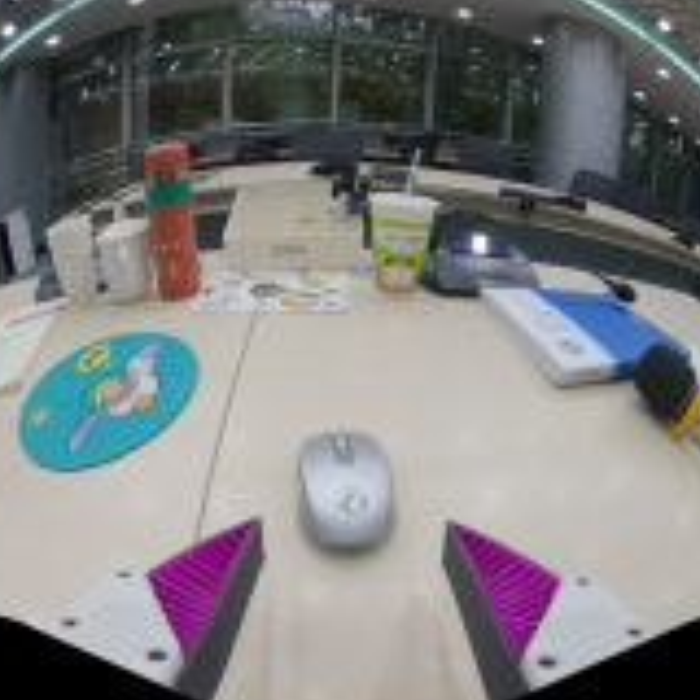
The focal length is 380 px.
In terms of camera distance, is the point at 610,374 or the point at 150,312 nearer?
the point at 610,374

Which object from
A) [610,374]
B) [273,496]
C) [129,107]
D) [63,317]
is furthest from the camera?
[129,107]

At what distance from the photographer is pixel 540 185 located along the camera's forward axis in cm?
364.8

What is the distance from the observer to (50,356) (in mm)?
387

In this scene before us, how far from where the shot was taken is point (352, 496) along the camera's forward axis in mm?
217

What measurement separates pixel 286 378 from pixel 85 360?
0.255 meters

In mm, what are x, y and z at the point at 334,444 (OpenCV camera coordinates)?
(-11, 64, 257)

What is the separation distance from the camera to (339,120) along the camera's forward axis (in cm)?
447.5

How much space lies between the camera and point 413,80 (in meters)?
4.259

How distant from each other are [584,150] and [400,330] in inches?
161.05

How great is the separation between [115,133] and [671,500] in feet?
18.293

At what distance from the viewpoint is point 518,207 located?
1.589 meters

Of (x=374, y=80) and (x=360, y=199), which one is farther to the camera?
(x=374, y=80)

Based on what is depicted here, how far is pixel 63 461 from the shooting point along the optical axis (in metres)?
0.249

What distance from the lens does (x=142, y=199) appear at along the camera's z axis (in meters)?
1.469

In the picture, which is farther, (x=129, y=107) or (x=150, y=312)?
(x=129, y=107)

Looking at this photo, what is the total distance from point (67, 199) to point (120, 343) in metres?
5.394

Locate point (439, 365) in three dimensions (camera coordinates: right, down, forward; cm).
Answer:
(9.3, 1.5, 39.2)

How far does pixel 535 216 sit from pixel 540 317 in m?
1.462

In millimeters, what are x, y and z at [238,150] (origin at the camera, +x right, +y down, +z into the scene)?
(-767, -1395, 2318)

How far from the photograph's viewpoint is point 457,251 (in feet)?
1.898

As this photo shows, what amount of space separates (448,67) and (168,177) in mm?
5583

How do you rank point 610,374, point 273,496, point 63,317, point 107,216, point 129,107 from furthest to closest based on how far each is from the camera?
point 129,107 > point 107,216 > point 63,317 > point 610,374 > point 273,496
